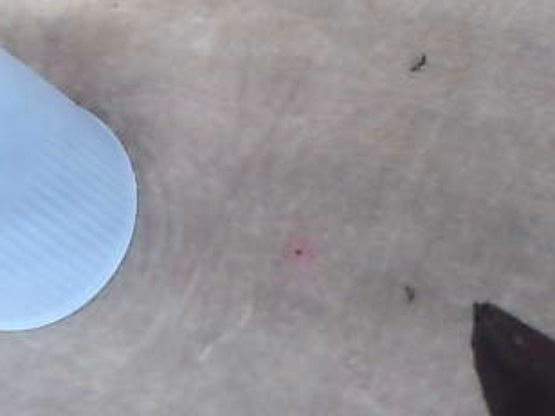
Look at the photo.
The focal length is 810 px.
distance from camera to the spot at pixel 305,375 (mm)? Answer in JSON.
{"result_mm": 266}
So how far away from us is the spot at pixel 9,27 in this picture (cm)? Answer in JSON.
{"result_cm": 30.2}
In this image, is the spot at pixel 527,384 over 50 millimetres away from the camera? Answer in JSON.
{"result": true}
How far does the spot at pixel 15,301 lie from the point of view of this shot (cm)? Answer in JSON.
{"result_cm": 25.0}
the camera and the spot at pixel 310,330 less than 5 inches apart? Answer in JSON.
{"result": false}
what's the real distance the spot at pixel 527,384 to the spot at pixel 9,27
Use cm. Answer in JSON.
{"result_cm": 25.1}
